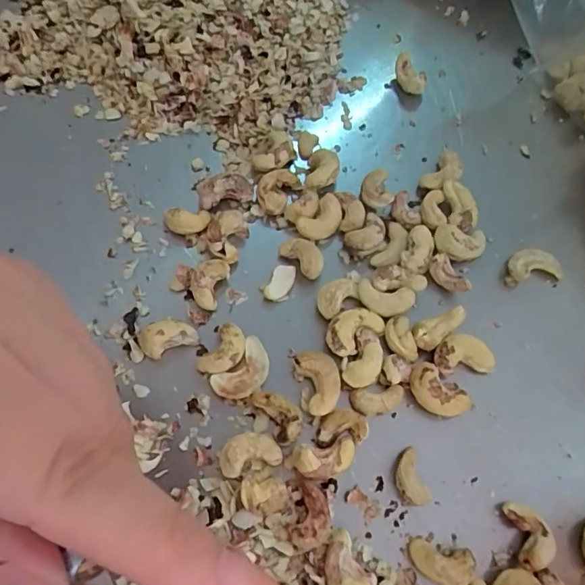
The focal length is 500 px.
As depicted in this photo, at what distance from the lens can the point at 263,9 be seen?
0.296m

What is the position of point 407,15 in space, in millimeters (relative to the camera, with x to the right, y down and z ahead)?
(73, -176, 316)

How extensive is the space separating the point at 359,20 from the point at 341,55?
33mm

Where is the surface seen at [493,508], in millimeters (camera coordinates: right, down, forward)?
(82, 88, 203)

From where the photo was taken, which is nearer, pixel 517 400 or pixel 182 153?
pixel 517 400

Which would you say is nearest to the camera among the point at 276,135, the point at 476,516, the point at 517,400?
the point at 476,516

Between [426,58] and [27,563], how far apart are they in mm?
310

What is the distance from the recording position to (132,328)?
22.1cm

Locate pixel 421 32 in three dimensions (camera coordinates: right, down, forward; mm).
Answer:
(80, -162, 310)

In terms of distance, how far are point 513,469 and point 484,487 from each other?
0.015 m

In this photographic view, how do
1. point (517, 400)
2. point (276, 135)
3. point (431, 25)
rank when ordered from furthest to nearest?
1. point (431, 25)
2. point (276, 135)
3. point (517, 400)

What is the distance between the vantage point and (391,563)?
192mm

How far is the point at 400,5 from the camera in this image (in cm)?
31.9

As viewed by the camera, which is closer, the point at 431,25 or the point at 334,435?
the point at 334,435

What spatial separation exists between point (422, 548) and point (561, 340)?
0.117 metres

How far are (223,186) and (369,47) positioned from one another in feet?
0.453

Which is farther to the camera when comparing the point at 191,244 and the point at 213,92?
the point at 213,92

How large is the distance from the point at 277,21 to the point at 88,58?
109mm

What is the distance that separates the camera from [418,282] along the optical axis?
0.758 ft

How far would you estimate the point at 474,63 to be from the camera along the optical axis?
305 mm

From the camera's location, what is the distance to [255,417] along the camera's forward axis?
21.0cm

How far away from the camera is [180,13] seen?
268 millimetres

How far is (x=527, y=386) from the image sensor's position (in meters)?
0.224
